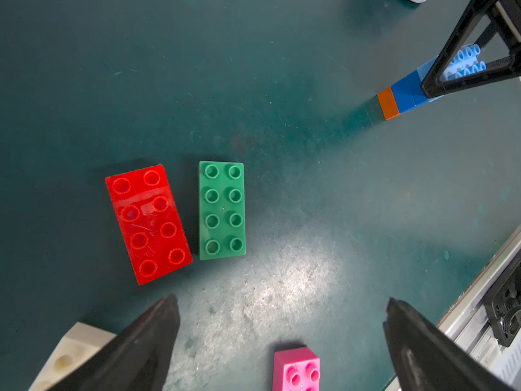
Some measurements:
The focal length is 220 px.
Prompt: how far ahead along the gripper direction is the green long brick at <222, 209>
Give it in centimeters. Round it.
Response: 7 cm

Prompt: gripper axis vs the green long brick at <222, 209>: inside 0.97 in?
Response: nope

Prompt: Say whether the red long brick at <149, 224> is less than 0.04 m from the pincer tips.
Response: nope

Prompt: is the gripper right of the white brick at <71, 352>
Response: yep

